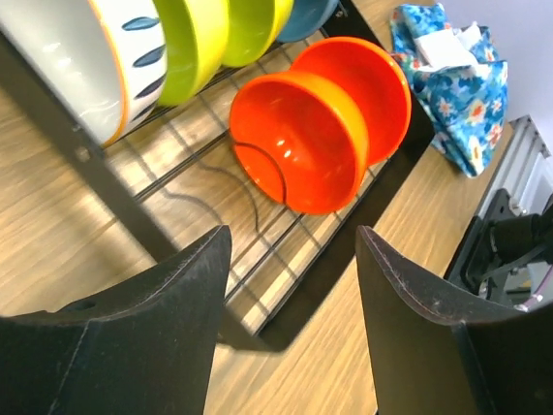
Query: How far away along the pointing direction is the floral cloth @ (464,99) from the gripper fingertips in inches? Leave out the unit.
Result: 11.1
Query: Should the hand be moved left or right to match up with the floral cloth?
Result: right
Query: The orange bowl @ (298,128): nearer than 9in to the end effector's fingertips? Reply YES or NO.
Result: YES
Query: How far must you still advance to be level with the dish rack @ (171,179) in inches? Leave out the unit.
Result: 4.0
